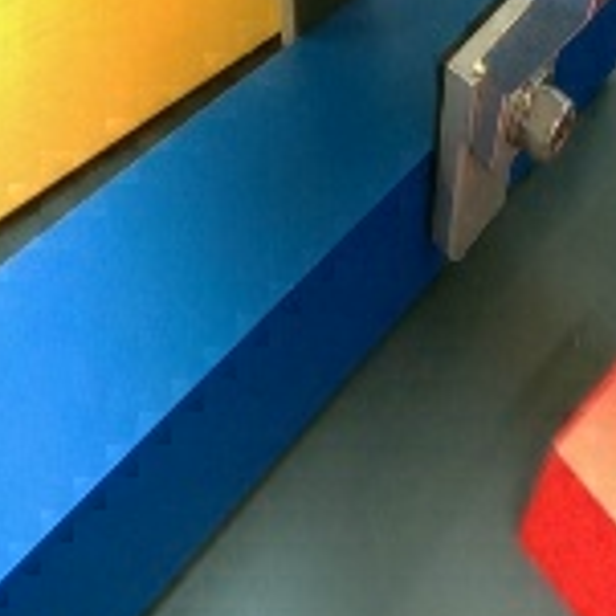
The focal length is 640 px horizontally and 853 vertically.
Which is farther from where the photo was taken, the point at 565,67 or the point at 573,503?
the point at 565,67

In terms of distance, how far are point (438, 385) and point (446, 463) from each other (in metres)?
0.015

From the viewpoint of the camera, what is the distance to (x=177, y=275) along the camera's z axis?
0.120 metres

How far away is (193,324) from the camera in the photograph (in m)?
0.115

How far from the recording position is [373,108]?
14.1 cm

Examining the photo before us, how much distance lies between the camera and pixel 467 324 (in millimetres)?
151

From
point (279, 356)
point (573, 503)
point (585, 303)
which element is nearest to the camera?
point (573, 503)

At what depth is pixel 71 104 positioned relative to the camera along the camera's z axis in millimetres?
165

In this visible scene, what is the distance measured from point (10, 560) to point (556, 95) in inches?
4.42

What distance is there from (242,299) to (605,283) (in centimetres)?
9.4

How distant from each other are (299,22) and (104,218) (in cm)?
6.0

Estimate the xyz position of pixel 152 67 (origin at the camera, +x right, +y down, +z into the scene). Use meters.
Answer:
(-0.042, -0.049, 0.175)

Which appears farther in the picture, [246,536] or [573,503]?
[246,536]

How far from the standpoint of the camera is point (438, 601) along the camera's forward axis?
122 mm

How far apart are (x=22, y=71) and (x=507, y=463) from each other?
5.10 inches

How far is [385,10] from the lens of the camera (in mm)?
158

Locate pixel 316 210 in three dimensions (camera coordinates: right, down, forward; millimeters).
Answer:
(2, -15, 127)

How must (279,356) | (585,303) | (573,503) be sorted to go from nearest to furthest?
(573,503) < (279,356) < (585,303)

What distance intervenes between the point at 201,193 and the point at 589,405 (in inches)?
3.12

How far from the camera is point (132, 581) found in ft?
0.406

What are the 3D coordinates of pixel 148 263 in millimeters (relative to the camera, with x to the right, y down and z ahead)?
(-30, -6, 121)

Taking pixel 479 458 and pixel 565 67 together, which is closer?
pixel 479 458

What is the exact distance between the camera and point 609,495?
0.099 meters
